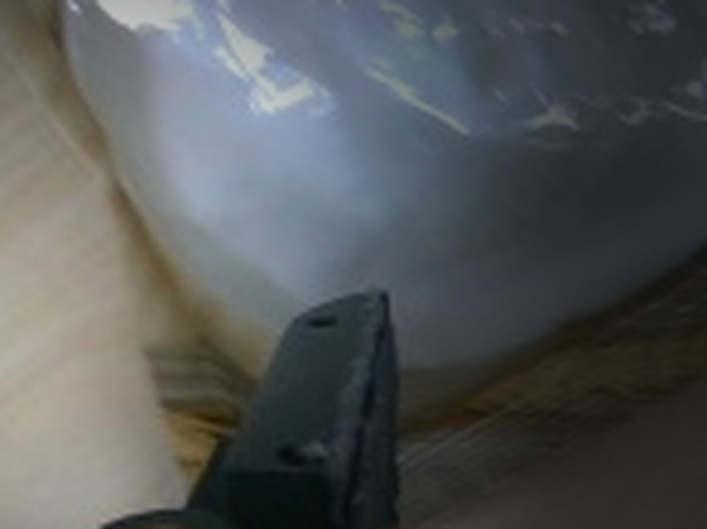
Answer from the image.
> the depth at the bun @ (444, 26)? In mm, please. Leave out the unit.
127
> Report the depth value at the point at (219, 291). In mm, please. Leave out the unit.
123
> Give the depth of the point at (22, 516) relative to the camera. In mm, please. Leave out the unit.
160
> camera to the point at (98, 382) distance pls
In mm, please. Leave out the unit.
172
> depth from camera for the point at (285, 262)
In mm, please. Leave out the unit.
127
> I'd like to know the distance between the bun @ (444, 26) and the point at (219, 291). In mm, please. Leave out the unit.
42
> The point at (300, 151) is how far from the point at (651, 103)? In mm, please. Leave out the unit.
44
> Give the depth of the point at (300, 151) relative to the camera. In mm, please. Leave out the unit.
127
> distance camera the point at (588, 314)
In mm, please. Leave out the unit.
138
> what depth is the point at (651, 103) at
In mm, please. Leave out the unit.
129
